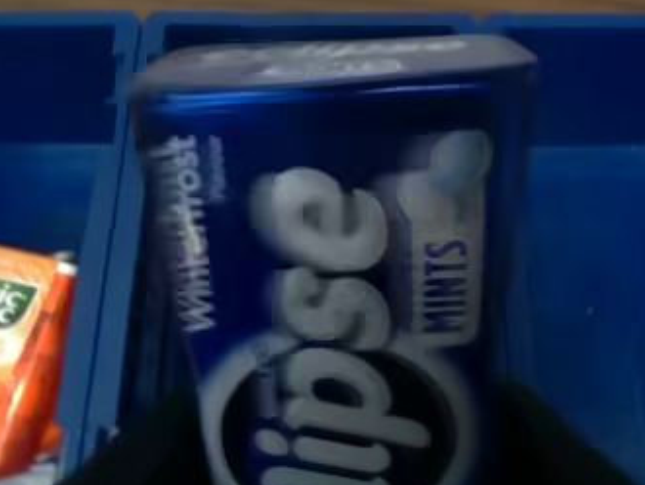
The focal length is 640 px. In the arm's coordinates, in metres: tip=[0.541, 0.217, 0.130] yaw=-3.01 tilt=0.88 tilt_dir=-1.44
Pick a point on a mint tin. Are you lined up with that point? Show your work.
Mint tin: at (325, 272)
Where the gripper would land if lowered straight down: (364, 376)
Offset right in the image ≈ -0.005 m
Offset up in the image ≈ 0.008 m
Image right, in the arm's axes = (cos(yaw), sin(yaw)) = (cos(-3.01), sin(-3.01)) = (-0.991, -0.131)
Image up, in the arm's axes = (-sin(yaw), cos(yaw)) = (0.131, -0.991)
Move = offset right · image right + offset up · image up = -0.005 · (-0.991, -0.131) + 0.008 · (0.131, -0.991) = (0.006, -0.007) m
New position = tip + move = (0.541, 0.217) + (0.006, -0.007) = (0.547, 0.210) m
Length of the move = √(0.006² + (-0.007)²) = 0.009 m
Lined up (within 0.02 m)? 0.009 < 0.02, so yes
